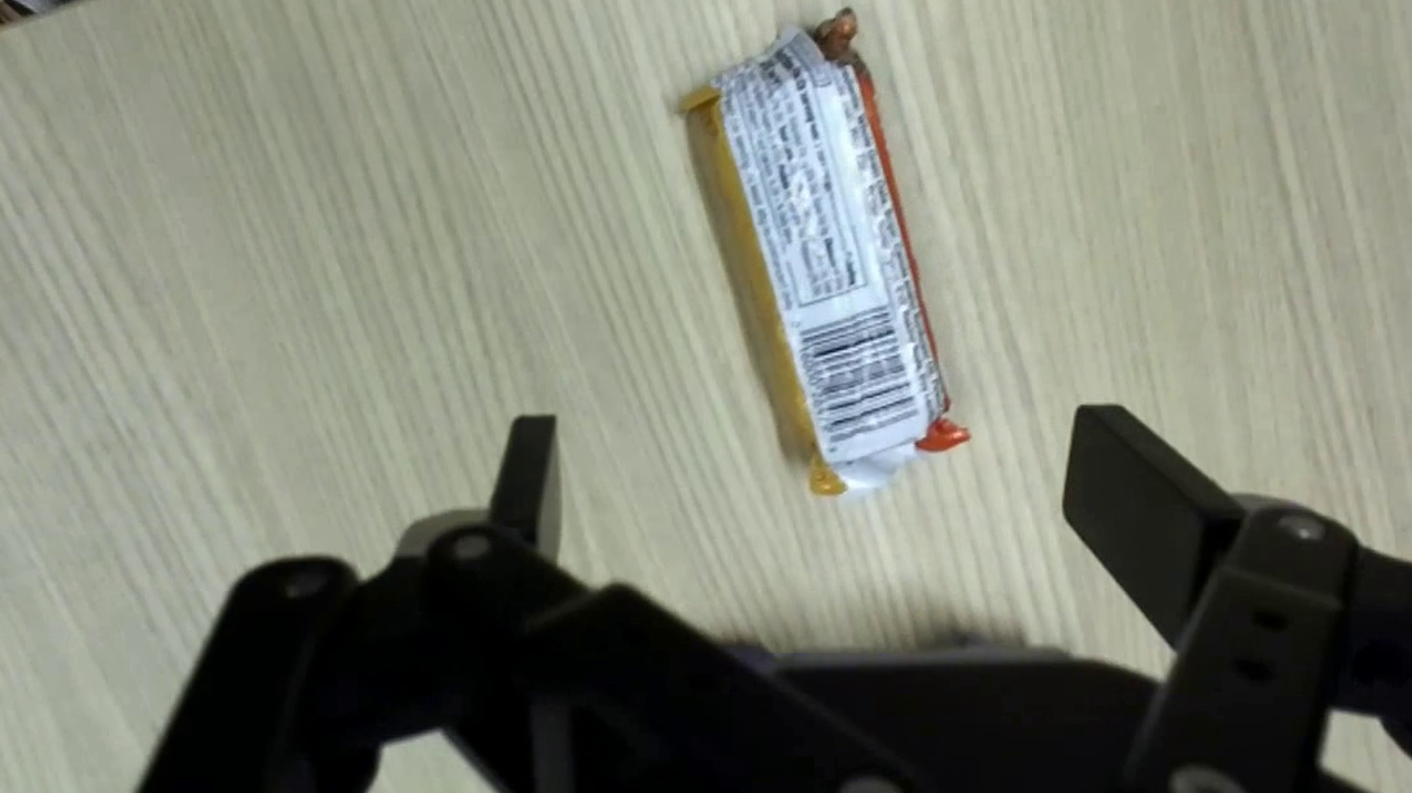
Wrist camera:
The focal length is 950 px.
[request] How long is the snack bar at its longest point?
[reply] 11.9 cm
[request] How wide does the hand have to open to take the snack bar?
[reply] 4.4 cm
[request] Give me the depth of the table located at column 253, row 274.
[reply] 25.1 cm
